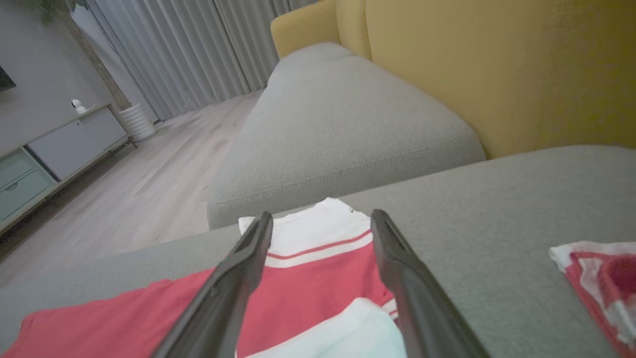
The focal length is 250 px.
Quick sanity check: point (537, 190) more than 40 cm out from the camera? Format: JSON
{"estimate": false}
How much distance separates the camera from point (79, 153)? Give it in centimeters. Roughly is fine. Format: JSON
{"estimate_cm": 195}
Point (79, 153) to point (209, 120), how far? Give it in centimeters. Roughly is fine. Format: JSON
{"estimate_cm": 115}
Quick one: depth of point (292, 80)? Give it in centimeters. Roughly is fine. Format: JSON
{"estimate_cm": 106}
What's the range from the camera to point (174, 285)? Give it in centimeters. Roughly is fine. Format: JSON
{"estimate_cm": 23}
